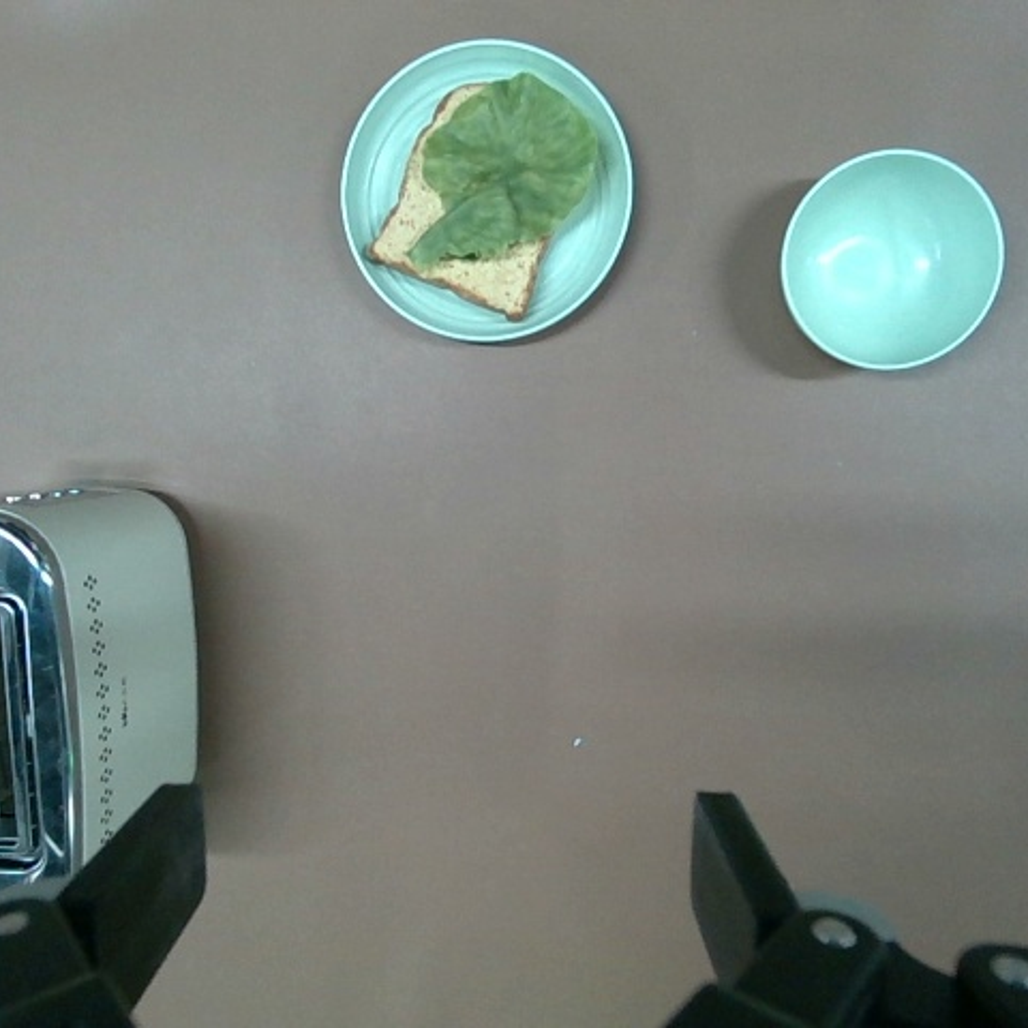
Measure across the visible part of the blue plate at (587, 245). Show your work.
True size ≈ 19.9 cm
Edges: (341, 191), (630, 191)
Size in pixels = 630 − 341 = 289 px
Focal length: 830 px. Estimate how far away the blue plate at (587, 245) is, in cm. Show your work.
Depth = focal length × true size / size in pixels = 830 × 19.9 / 289 = 57.2 cm
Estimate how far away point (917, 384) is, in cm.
57.4
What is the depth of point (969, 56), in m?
0.547
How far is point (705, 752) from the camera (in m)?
0.616
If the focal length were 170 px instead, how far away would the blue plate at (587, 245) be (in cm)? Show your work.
Depth = focal length × true size / size in pixels = 170 × 19.9 / 289 = 11.7 cm
